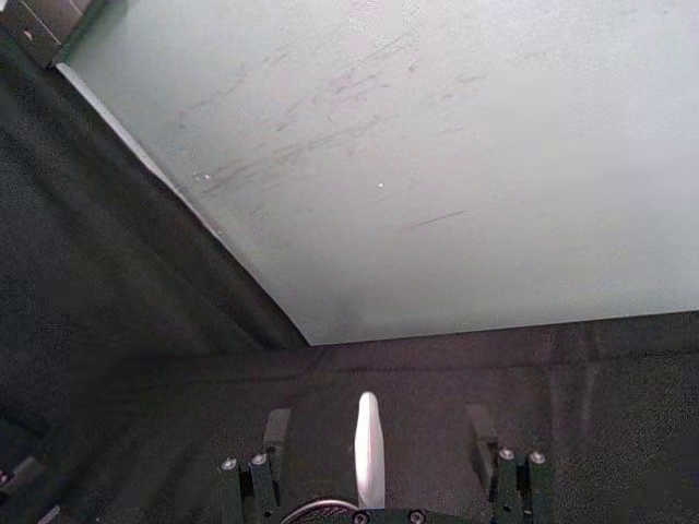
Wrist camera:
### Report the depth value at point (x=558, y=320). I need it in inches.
around 30 inches

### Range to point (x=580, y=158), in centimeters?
around 56 centimeters

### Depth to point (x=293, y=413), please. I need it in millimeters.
around 451 millimeters

